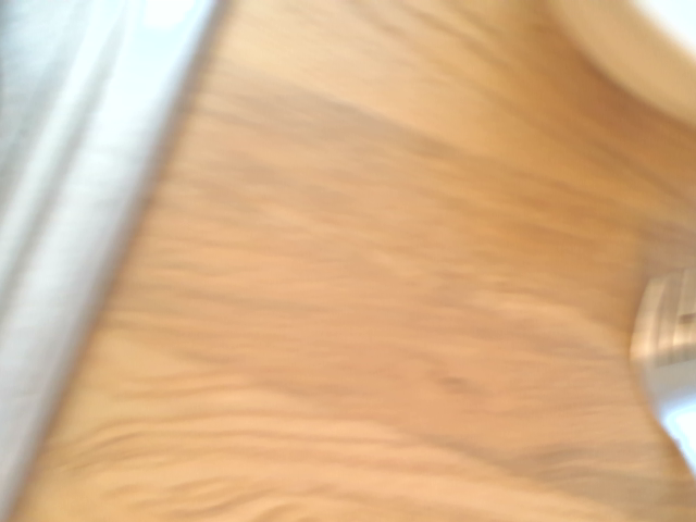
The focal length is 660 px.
| Distance (the fork at 663,326, point 119,299) | 7.6 inches |
| depth at the fork at 663,326 | 9.4 inches |
| point 639,236 camera range | 9.5 inches |
| point 495,422 camera distance | 9.4 inches |
| sensor-to-point 213,499 distance | 9.1 inches |
